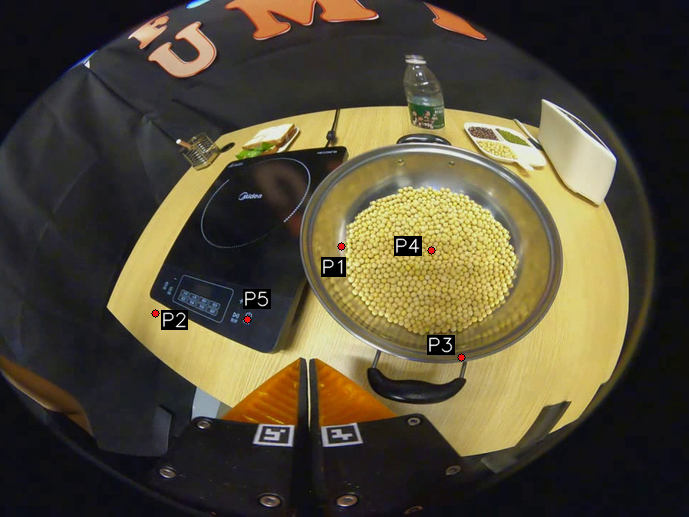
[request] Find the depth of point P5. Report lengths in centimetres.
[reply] Its depth is about 21.6 centimeters.
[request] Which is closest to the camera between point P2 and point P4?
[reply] Point P4 is closer.
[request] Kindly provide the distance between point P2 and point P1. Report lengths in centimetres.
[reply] The distance is about 36.5 centimeters.
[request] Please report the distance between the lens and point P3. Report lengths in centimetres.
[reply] That's 13.5 centimeters.
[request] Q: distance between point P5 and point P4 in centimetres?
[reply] Looks like 22.0 centimeters.
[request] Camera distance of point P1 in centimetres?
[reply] That's 27.0 centimeters.
